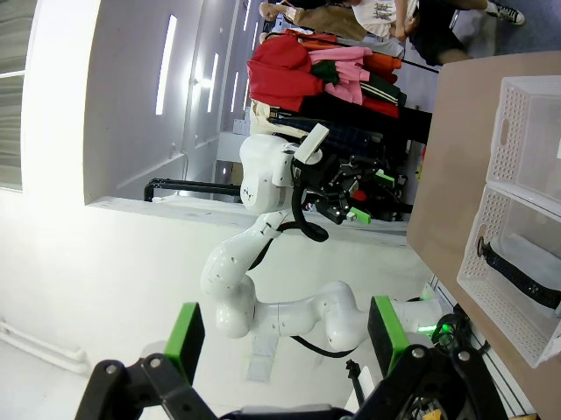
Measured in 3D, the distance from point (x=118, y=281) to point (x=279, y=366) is 135 centimetres.
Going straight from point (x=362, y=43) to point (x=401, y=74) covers 55 centimetres.
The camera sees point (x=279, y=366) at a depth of 228 centimetres.
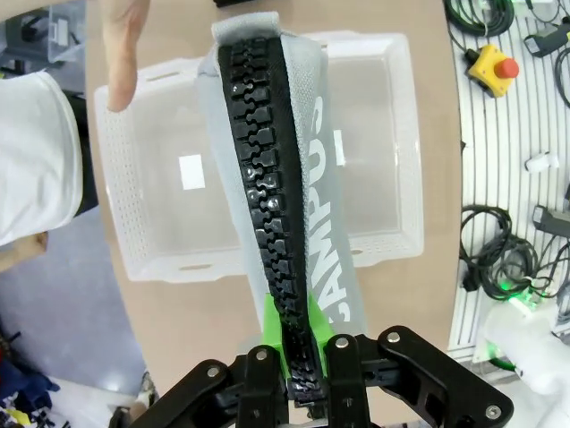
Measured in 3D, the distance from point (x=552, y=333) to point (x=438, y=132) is 48 centimetres.
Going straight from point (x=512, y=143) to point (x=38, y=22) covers 205 centimetres.
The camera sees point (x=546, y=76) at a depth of 49 centimetres.
